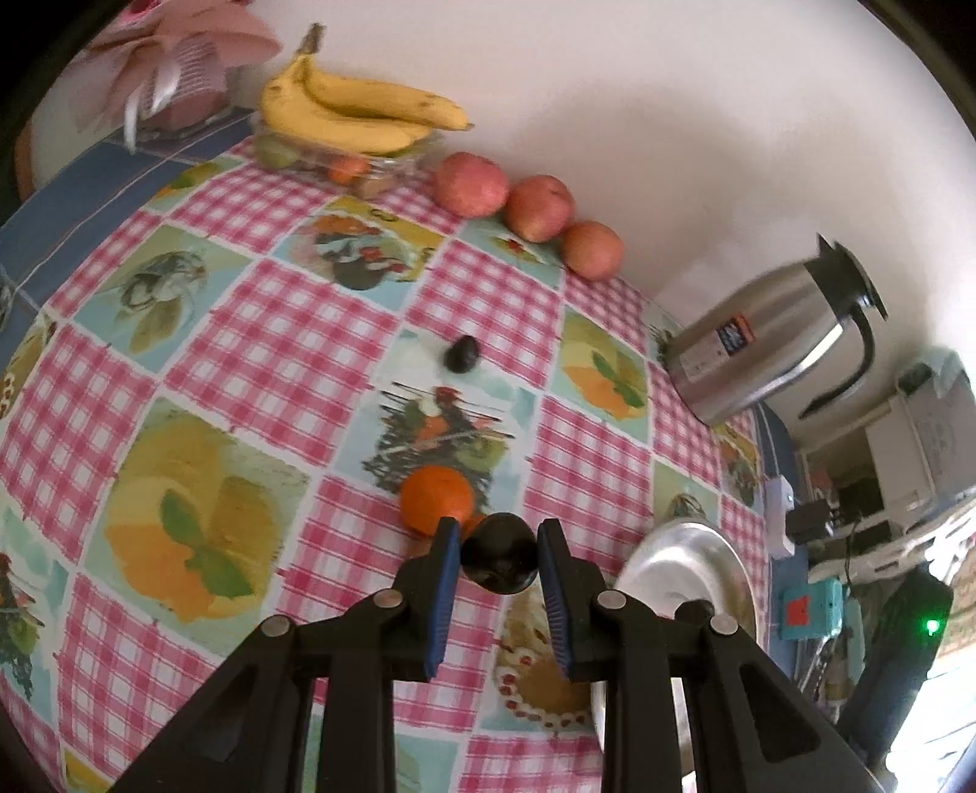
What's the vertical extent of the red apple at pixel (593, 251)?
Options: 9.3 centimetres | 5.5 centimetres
5.5 centimetres
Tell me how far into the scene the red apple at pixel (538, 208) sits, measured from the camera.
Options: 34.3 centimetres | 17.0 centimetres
34.3 centimetres
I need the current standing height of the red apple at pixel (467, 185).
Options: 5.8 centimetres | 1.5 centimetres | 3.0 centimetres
5.8 centimetres
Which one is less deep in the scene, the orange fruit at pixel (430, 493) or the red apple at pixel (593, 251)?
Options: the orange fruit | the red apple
the orange fruit
